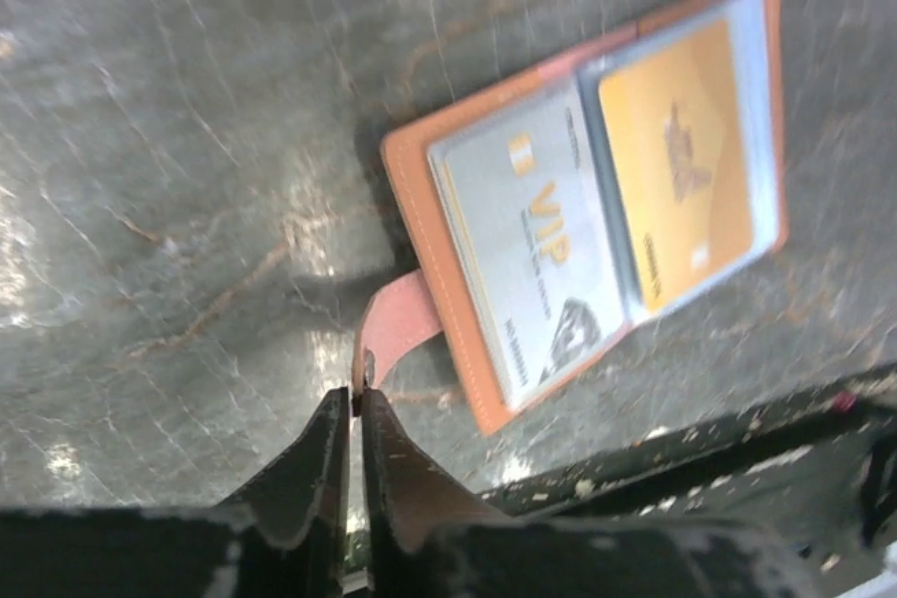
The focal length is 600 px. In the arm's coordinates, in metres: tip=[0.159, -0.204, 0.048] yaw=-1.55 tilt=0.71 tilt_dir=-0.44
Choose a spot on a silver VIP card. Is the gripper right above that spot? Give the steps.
Silver VIP card: pixel (513, 170)
Going straight down, the gripper lands at: (310, 360)
Offset right in the picture: about 0.060 m
Offset up in the picture: about 0.058 m
Picture right, in the arm's axes = (cos(yaw), sin(yaw)) = (cos(-1.55), sin(-1.55)) = (0.021, -1.000)
Picture up, in the arm's axes = (-sin(yaw), cos(yaw)) = (1.000, 0.021)
Move = offset right * picture right + offset up * picture up = 0.060 * (0.021, -1.000) + 0.058 * (1.000, 0.021) = (0.059, -0.059) m
Goal = tip + move = (0.159, -0.204) + (0.059, -0.059) = (0.218, -0.263) m
Length of the move = sqrt(0.059^2 + (-0.059)^2) = 0.083 m
Lined up (within 0.02 m)? 0.083 >= 0.02, so no
